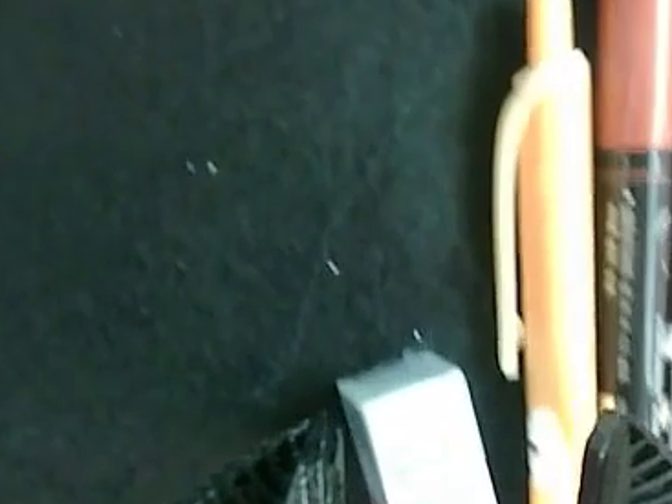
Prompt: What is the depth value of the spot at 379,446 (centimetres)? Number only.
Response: 12

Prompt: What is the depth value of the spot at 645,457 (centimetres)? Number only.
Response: 11

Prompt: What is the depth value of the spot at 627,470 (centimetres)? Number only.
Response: 11

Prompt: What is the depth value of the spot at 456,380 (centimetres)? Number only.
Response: 13

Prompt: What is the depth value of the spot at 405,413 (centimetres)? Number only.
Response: 13

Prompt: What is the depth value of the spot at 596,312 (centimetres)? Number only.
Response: 15

